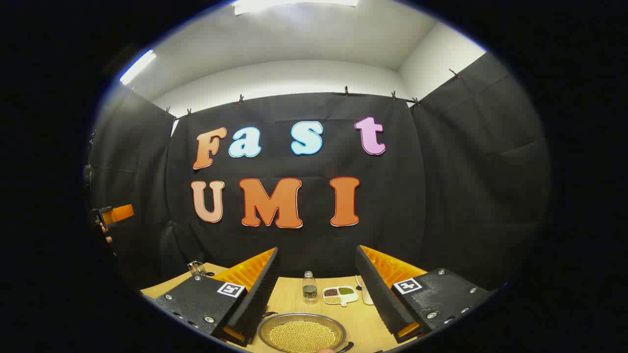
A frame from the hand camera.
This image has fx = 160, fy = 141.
Given point (261, 140) and the small bottle at (309, 286), the farther one from the lens is point (261, 140).
Depth-wise, of point (223, 265) and point (213, 126), the nearer is point (223, 265).
From the viewpoint of this photo, point (250, 197) is 805mm away.
The estimated depth of point (340, 125) from the camera is 863mm.
Point (255, 110) sits 885mm from the camera.
Between point (223, 265) and the small bottle at (309, 286), the distance is 647mm.
